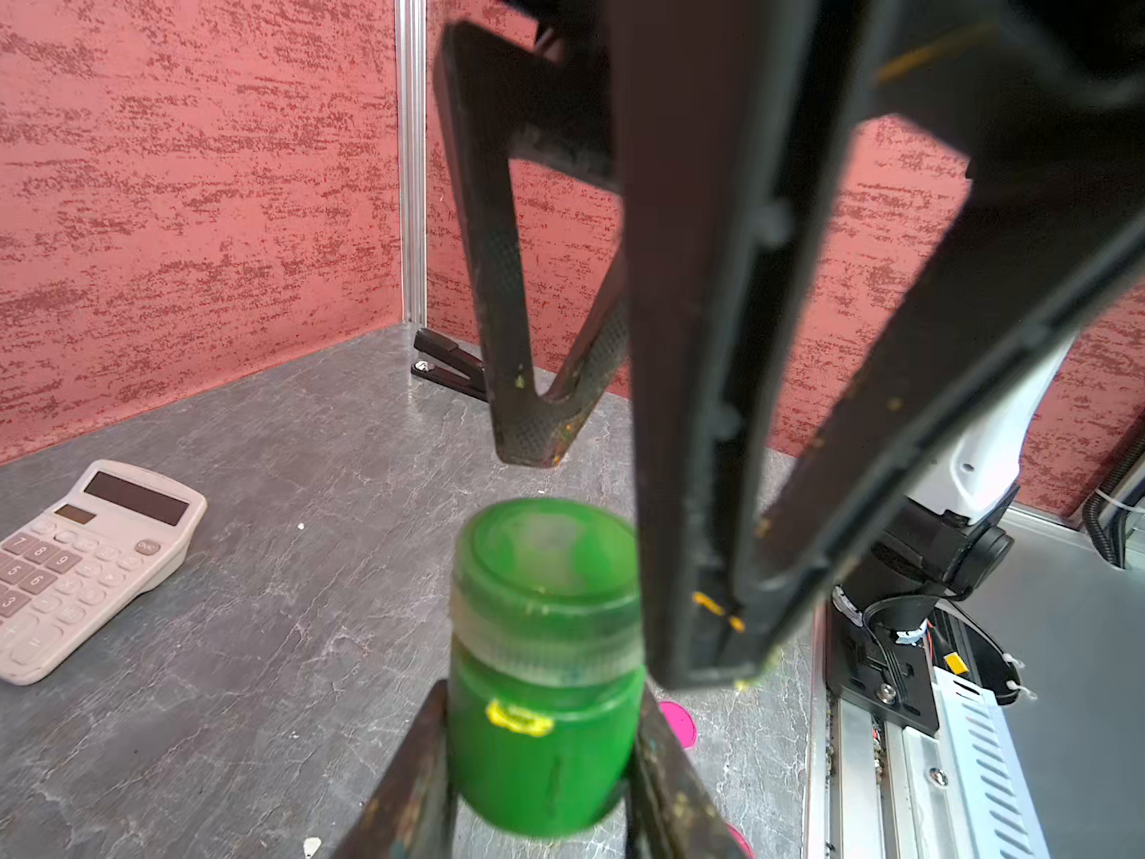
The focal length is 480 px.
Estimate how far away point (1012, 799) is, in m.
0.31
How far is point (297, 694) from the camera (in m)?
0.31
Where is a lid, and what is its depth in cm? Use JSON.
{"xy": [544, 583], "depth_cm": 6.6}
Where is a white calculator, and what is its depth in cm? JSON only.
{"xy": [9, 615], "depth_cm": 31.6}
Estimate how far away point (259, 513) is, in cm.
44.2
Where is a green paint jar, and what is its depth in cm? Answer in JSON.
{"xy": [549, 675], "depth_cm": 6.3}
